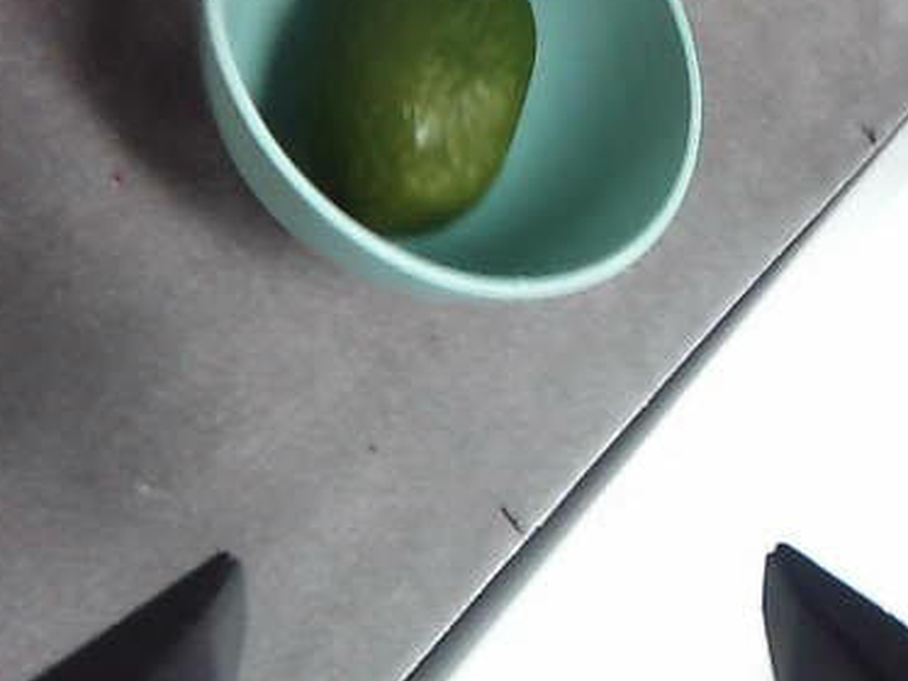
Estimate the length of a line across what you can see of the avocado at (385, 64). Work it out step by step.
Actual span: about 6.4 cm
Edge pixels: (287, 15), (515, 130)
Span in the image = sqrt((515 - 287)^2 + (130 - 15)^2) = 255 px
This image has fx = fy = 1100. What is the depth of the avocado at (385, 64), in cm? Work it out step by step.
Distance from the camera = focal length * actual span / span in the image = 1100 * 6.4 / 255 = 27.6 cm
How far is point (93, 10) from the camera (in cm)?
29.5
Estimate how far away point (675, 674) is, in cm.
32.6
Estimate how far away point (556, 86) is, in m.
0.317
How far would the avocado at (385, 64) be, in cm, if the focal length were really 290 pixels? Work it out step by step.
Distance from the camera = focal length * actual span / span in the image = 290 * 6.4 / 255 = 7.3 cm
